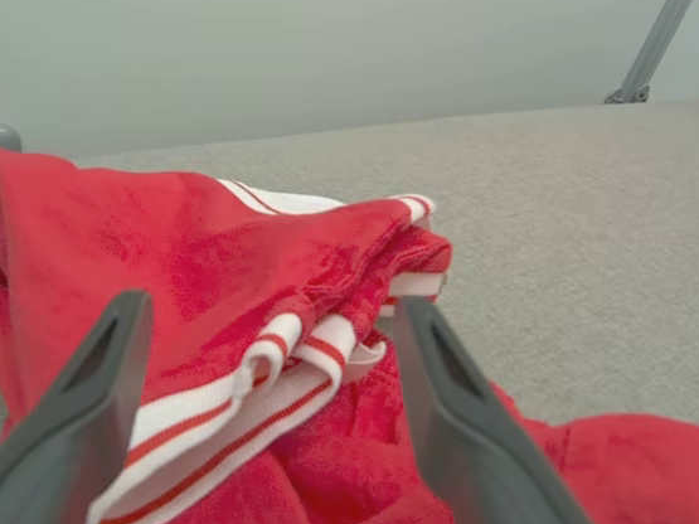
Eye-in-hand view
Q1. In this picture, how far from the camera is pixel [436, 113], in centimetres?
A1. Somewhere near 93.6 cm.

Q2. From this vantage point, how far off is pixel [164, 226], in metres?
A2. I'd say 0.212 m.

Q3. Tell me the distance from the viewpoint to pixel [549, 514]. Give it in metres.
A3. I'd say 0.067 m.

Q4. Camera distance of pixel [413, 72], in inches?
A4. 33.6 in or so.

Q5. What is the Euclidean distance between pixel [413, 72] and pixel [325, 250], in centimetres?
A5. Straight line: 73.0 cm.

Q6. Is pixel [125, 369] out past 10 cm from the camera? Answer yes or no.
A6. No.

